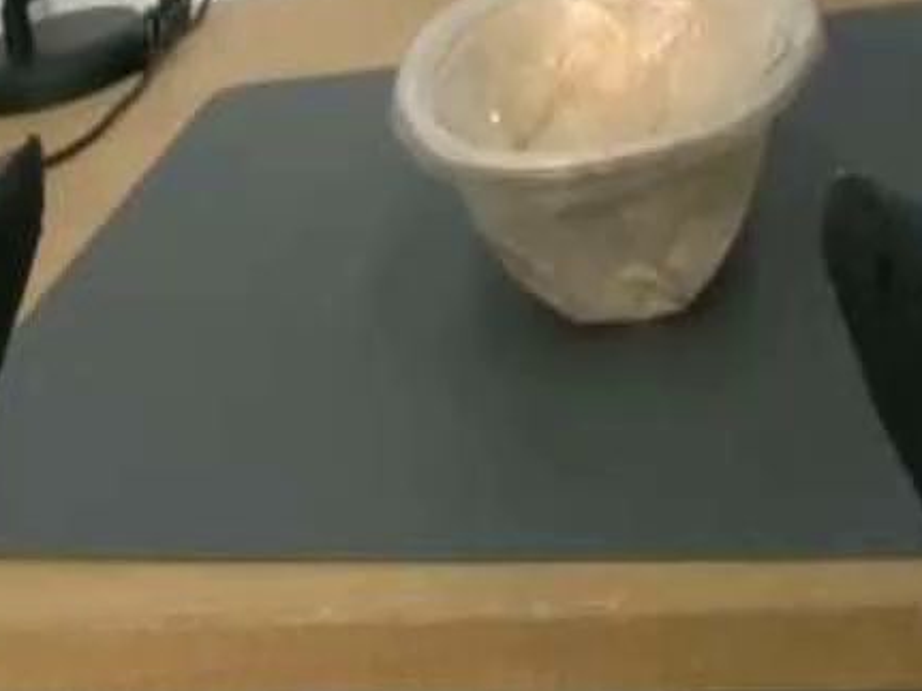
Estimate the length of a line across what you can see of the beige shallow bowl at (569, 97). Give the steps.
True size ≈ 13.4 cm
Edges: (423, 31), (754, 181)
Size in the image = √((754 − 423)² + (181 − 31)²) = 363 px
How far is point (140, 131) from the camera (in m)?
0.66
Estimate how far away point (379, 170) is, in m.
0.53
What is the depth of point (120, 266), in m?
0.50
